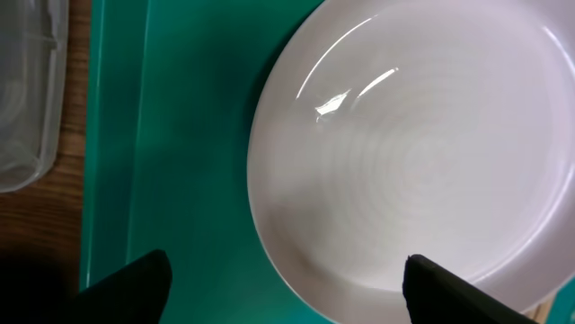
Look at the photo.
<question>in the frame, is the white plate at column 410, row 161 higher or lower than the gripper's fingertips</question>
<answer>higher</answer>
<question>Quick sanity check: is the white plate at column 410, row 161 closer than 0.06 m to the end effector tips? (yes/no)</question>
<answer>no</answer>
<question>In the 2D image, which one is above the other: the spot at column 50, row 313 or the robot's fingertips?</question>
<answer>the robot's fingertips</answer>
